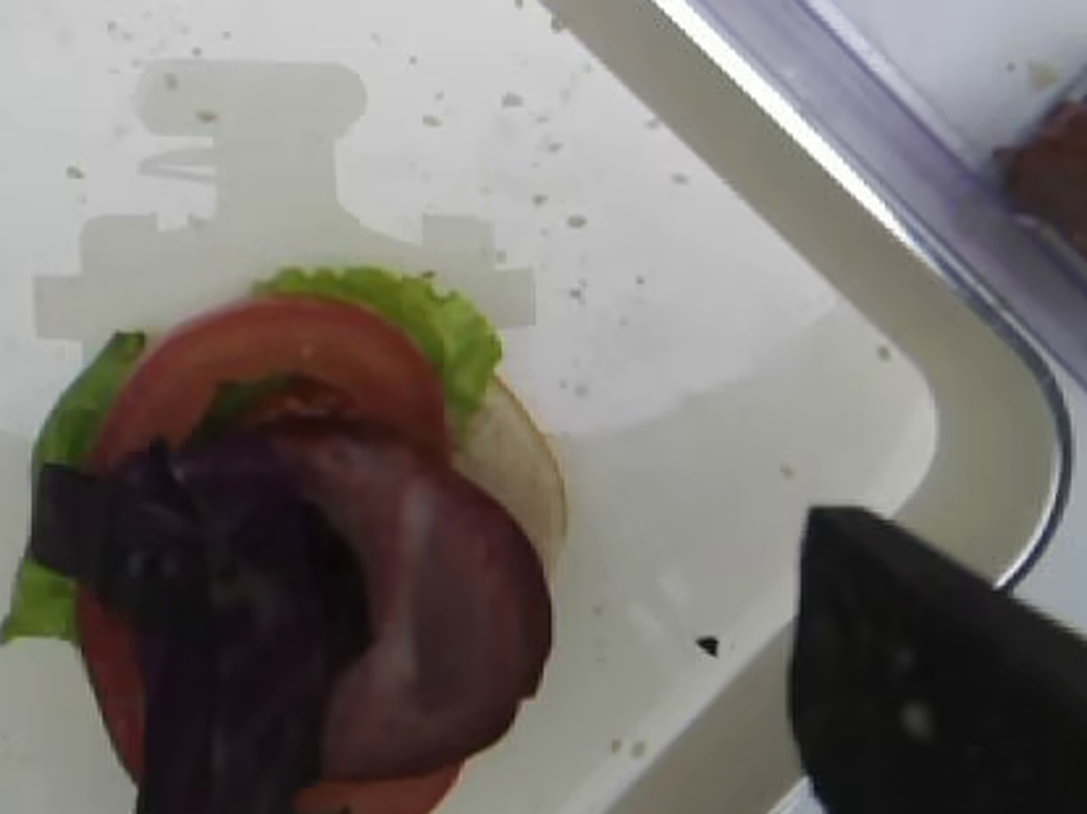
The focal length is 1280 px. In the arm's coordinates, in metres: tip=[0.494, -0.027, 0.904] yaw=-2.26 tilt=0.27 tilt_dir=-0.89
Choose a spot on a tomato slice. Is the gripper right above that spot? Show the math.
Tomato slice: pixel (334, 342)
Spot straight below the gripper: (337, 432)
Error right in the picture ≈ 0.000 m
Error up in the picture ≈ 0.013 m
Picture right, in the arm's axes = (cos(yaw), sin(yaw)) = (cos(-2.26), sin(-2.26)) = (-0.636, -0.772)
Picture up, in the arm's axes = (-sin(yaw), cos(yaw)) = (0.772, -0.636)
Move = error right · picture right + error up · picture up = 0.000 · (-0.636, -0.772) + 0.013 · (0.772, -0.636) = (0.010, -0.008) m
Target = tip + move = (0.494, -0.027) + (0.010, -0.008) = (0.504, -0.035) m
Distance to move = √(0.010² + (-0.008)²) = 0.013 m
Lined up (within 0.02 m)? 0.013 < 0.02, so yes
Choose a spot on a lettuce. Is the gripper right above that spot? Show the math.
Lettuce: pixel (445, 326)
Spot straight below the gripper: (337, 432)
Error right in the picture ≈ 0.018 m
Error up in the picture ≈ 0.014 m
Picture right, in the arm's axes = (cos(yaw), sin(yaw)) = (cos(-2.26), sin(-2.26)) = (-0.636, -0.772)
Picture up, in the arm's axes = (-sin(yaw), cos(yaw)) = (0.772, -0.636)
Move = error right · picture right + error up · picture up = 0.018 · (-0.636, -0.772) + 0.014 · (0.772, -0.636) = (-0.001, -0.023) m
Target = tip + move = (0.494, -0.027) + (-0.001, -0.023) = (0.493, -0.050) m
Distance to move = √((-0.001)² + (-0.023)²) = 0.023 m
Lined up (within 0.02 m)? 0.023 ≥ 0.02, so no
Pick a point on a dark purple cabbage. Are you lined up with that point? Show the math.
Dark purple cabbage: pixel (198, 544)
Spot straight below the gripper: (337, 432)
Error right in the picture ≈ -0.020 m
Error up in the picture ≈ -0.012 m
Picture right, in the arm's axes = (cos(yaw), sin(yaw)) = (cos(-2.26), sin(-2.26)) = (-0.636, -0.772)
Picture up, in the arm's axes = (-sin(yaw), cos(yaw)) = (0.772, -0.636)
Move = error right · picture right + error up · picture up = -0.020 · (-0.636, -0.772) + (-0.012) · (0.772, -0.636) = (0.003, 0.023) m
Target = tip + move = (0.494, -0.027) + (0.003, 0.023) = (0.497, -0.004) m
Distance to move = √(0.003² + 0.023²) = 0.023 m
Lined up (within 0.02 m)? 0.023 ≥ 0.02, so no
